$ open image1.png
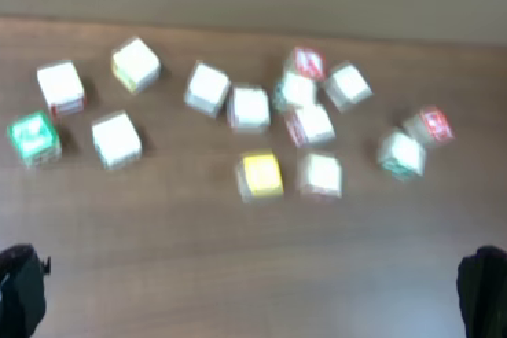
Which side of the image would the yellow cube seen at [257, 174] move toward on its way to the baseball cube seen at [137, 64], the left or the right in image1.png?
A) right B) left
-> B
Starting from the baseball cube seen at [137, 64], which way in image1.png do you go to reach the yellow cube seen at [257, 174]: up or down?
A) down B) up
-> A
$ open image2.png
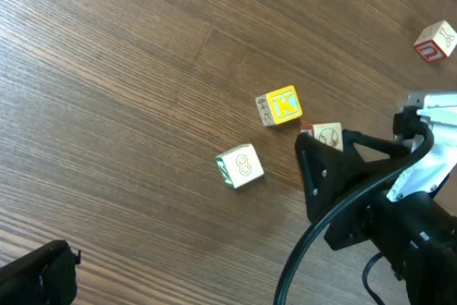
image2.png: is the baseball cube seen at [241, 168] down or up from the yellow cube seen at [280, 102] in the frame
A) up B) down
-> B
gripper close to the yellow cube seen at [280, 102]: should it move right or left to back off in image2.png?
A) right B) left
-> B
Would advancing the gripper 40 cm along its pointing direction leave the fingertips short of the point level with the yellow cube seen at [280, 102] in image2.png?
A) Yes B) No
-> B
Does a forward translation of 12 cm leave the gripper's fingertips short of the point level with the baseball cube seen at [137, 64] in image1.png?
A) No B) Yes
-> B
